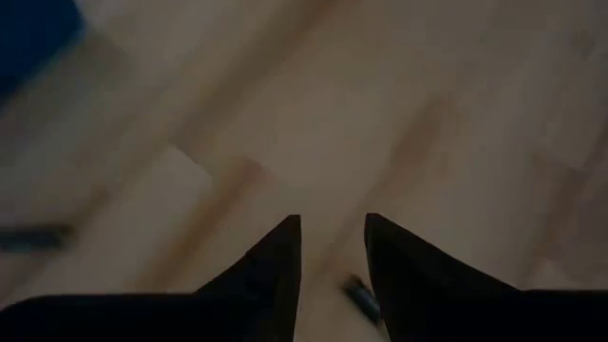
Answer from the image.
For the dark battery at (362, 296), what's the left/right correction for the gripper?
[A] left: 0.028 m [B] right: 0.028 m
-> [B]
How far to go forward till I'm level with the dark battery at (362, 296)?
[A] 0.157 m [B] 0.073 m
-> [B]
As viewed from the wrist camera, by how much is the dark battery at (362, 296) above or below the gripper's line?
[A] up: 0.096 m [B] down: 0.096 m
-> [B]
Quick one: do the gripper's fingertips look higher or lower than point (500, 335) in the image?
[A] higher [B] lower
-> [A]
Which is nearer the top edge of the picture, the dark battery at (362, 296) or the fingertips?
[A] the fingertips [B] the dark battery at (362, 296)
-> [A]
